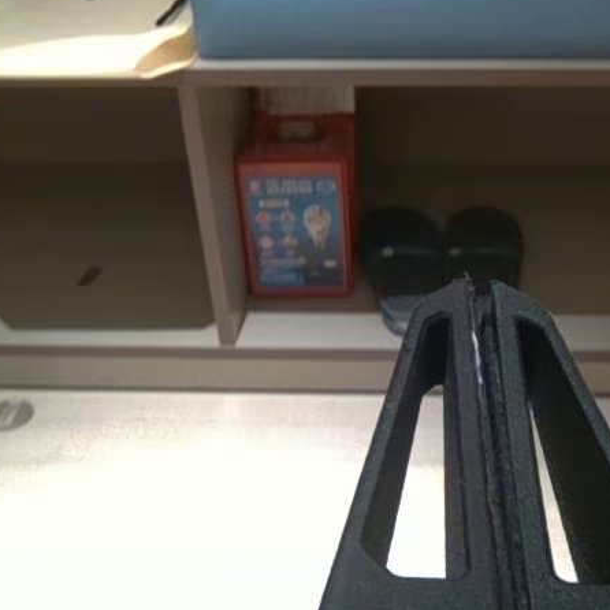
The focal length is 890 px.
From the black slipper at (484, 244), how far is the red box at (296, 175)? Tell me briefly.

28.7 centimetres or so.

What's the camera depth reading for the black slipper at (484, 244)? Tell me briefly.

Depth: 122.2 centimetres.

